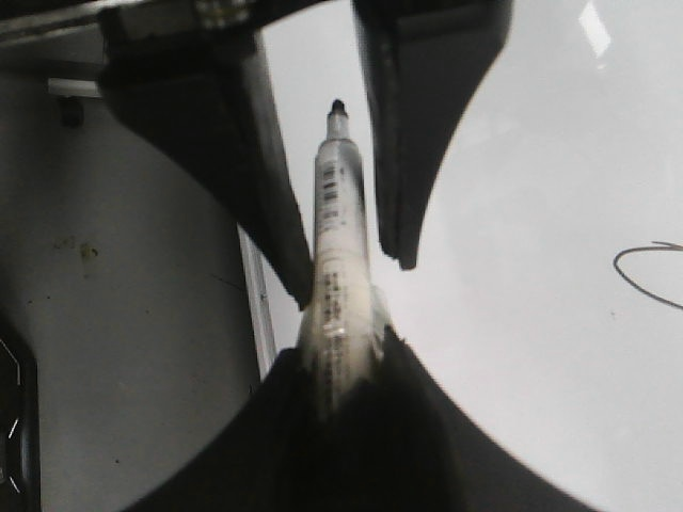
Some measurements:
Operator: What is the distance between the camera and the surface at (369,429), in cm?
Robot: Roughly 8.1 cm.
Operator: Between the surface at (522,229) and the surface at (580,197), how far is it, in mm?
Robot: They're about 37 mm apart.
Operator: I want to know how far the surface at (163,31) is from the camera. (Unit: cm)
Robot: About 9.0 cm from the camera.
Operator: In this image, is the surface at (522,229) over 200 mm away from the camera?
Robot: yes
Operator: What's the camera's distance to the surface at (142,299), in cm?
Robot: About 105.9 cm.
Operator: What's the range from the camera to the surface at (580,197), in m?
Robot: Depth: 0.312 m.
